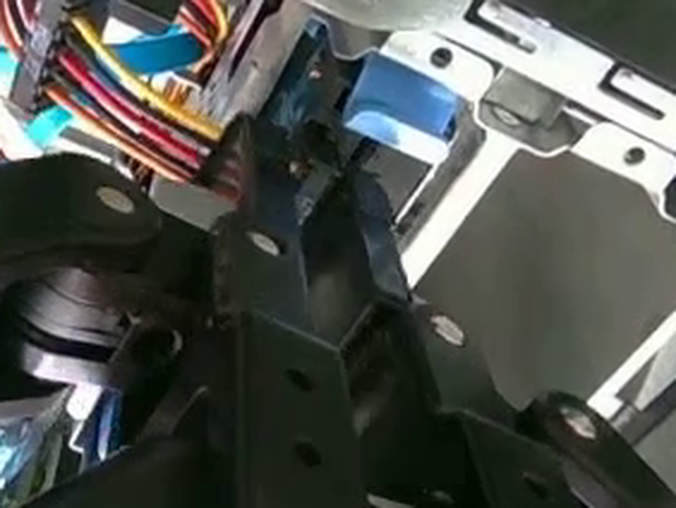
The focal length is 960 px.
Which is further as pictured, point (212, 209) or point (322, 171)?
point (322, 171)

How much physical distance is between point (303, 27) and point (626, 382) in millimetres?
83

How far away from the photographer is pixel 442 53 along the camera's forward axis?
14.6cm

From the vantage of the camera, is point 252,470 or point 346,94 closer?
point 252,470

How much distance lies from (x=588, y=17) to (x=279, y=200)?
0.151 feet

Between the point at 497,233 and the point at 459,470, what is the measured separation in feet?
0.61

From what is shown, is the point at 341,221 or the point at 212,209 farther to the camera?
the point at 341,221

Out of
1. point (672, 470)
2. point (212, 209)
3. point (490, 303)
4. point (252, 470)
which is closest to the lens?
point (252, 470)

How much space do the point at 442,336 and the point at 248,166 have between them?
0.04 m

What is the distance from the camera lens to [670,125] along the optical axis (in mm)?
141

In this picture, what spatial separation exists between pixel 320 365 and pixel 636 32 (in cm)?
6.4

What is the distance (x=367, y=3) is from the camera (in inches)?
5.03

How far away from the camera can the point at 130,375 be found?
0.11 m

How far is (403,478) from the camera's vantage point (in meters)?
0.11

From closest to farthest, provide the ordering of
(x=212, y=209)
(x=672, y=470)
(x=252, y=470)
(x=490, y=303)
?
(x=252, y=470) → (x=212, y=209) → (x=672, y=470) → (x=490, y=303)

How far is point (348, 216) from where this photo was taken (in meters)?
0.14

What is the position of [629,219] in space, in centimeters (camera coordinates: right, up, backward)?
(6.1, 0.7, -20.8)

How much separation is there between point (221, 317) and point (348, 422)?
2.0 cm

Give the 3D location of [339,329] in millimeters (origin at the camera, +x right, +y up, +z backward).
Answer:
(0, -10, -130)

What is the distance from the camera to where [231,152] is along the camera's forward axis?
14.5 centimetres

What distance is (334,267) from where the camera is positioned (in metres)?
0.14

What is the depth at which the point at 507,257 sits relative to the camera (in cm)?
26.6

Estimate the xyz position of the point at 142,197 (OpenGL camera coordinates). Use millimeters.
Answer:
(-23, 7, -111)
